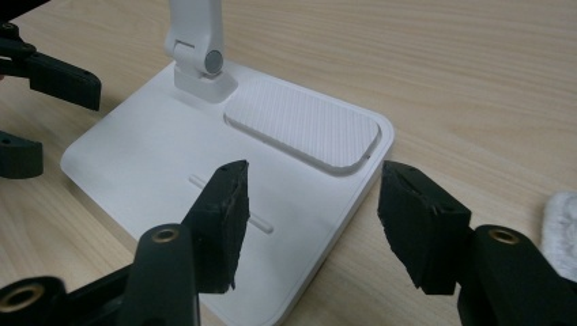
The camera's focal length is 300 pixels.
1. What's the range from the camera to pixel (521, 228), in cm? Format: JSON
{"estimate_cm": 12.8}
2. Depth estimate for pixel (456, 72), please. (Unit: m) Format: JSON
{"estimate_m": 0.193}
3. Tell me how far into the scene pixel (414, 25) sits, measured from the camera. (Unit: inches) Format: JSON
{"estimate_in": 9.2}
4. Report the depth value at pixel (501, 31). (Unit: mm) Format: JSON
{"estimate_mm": 212}
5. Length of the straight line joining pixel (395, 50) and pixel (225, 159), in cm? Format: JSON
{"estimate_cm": 15.0}
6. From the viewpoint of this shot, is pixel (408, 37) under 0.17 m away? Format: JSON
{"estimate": false}
